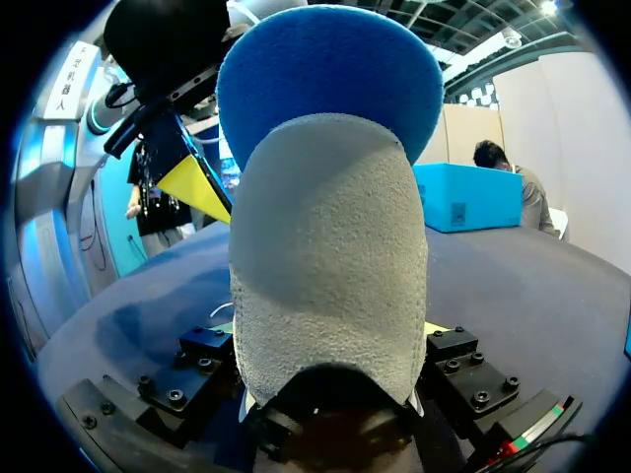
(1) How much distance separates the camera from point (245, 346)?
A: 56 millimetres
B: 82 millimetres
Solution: A
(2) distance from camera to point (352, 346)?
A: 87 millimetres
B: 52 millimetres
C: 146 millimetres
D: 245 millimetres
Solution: B
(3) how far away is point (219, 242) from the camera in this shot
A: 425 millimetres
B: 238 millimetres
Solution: A
